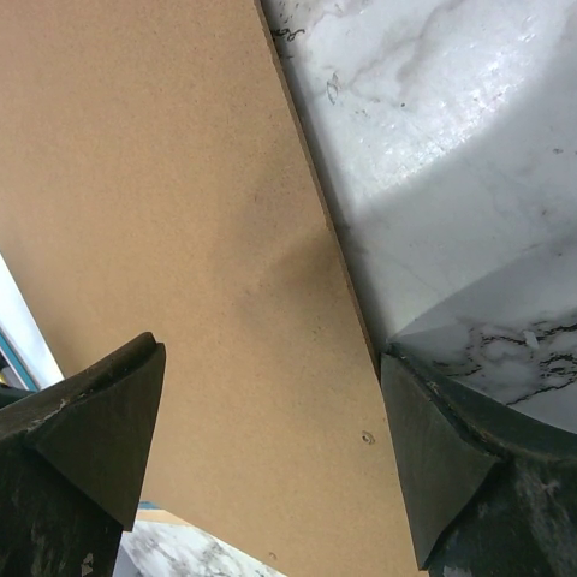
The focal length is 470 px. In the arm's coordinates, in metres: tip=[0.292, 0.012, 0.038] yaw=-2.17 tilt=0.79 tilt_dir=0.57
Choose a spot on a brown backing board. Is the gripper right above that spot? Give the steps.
Brown backing board: pixel (120, 137)
Spot straight below the gripper: (310, 325)
Gap right in the image: about -0.094 m
Gap up in the image: about 0.049 m
Image right, in the arm's axes = (cos(yaw), sin(yaw)) = (cos(-2.17), sin(-2.17)) = (-0.564, -0.826)
Image up, in the arm's axes = (-sin(yaw), cos(yaw)) = (0.826, -0.564)
Move = gap right * image right + gap up * image up = -0.094 * (-0.564, -0.826) + 0.049 * (0.826, -0.564) = (0.093, 0.050) m
Goal = tip + move = (0.292, 0.012) + (0.093, 0.050) = (0.385, 0.062) m
Distance to move = sqrt(0.093^2 + 0.050^2) = 0.106 m
Lined up (within 0.02 m)? 0.106 >= 0.02, so no
